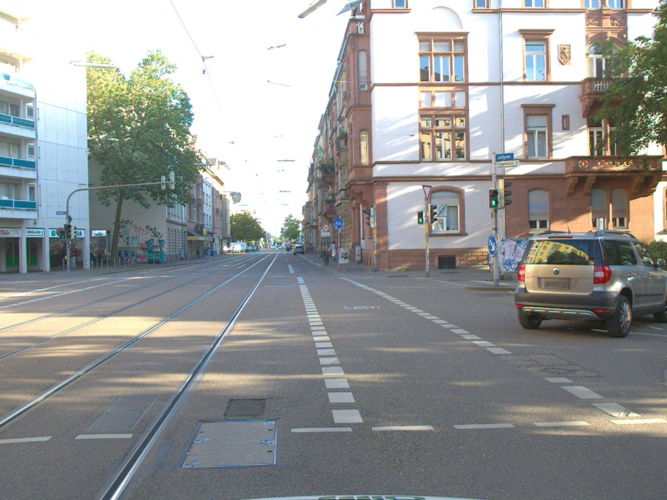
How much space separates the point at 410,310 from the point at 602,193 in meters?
26.6

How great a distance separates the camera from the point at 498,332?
37.3 feet

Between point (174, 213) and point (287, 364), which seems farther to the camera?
point (174, 213)

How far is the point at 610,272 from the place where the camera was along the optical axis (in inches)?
416

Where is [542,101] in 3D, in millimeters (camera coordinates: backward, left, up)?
(-36990, -11491, 7782)

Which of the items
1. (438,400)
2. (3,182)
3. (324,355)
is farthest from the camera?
(3,182)

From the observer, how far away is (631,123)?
31.0 metres

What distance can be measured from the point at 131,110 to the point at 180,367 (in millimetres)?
60240

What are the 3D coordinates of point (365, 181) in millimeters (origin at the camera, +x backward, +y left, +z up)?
(-37976, -1829, 3662)

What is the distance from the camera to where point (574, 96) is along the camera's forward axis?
3712 cm

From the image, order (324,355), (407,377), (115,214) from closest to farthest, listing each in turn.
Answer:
(407,377), (324,355), (115,214)

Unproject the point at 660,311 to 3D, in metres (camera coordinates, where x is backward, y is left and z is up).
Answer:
(-12.60, -6.14, -1.10)

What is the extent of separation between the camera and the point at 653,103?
29482 millimetres

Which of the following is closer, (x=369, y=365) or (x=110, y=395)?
(x=110, y=395)

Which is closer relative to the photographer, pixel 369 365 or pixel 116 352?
pixel 369 365

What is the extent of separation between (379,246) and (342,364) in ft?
92.6

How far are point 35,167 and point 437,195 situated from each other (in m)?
29.7

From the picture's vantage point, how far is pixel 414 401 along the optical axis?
660 cm

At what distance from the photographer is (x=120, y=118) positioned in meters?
65.3

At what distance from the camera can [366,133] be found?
3829cm

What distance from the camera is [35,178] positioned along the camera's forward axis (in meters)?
48.4

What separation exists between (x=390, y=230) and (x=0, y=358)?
28.0 meters

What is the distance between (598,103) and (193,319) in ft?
99.4
